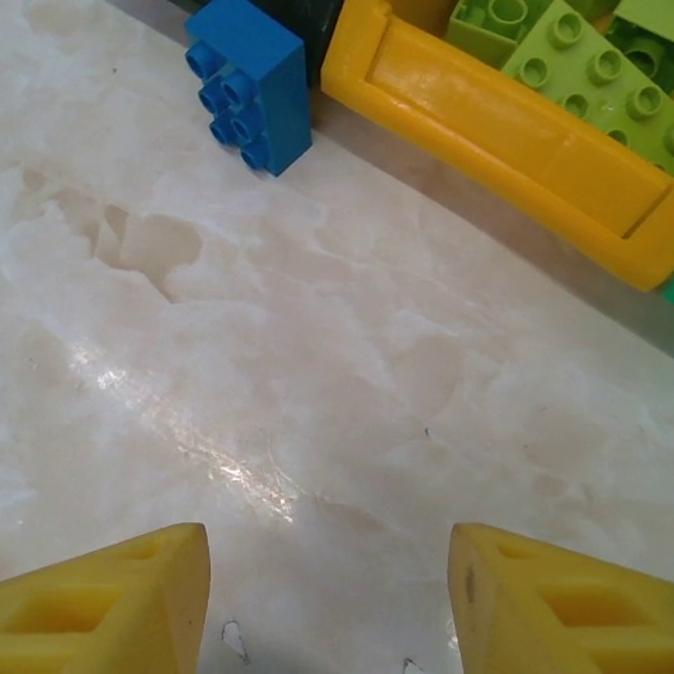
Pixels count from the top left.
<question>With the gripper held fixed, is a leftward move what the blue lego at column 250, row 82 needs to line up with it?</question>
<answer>Nope.</answer>
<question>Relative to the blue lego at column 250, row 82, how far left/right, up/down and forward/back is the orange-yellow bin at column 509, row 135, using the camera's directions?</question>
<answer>7.4 centimeters to the right / 1.6 centimeters down / 0.2 centimeters back.</answer>
